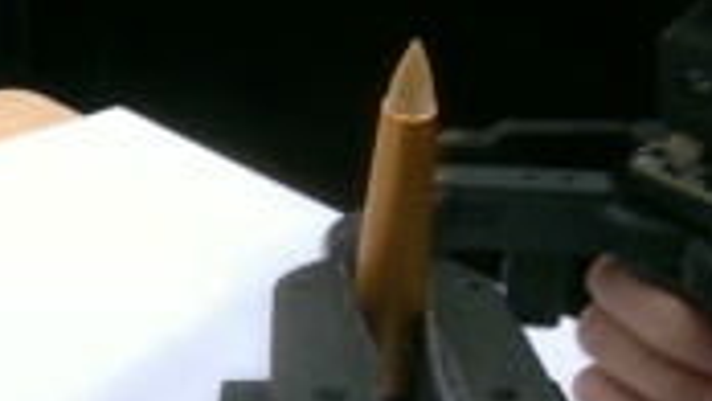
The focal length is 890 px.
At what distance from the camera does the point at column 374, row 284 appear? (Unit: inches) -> approximately 3.8 in
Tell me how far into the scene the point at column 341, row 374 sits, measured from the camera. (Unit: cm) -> approximately 8.2 cm
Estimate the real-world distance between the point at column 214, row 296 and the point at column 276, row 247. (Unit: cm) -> approximately 7.2 cm
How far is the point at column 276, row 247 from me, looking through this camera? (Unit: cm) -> approximately 53.5 cm
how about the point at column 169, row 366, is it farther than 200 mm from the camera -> yes
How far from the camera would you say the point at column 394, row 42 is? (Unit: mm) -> approximately 1192 mm
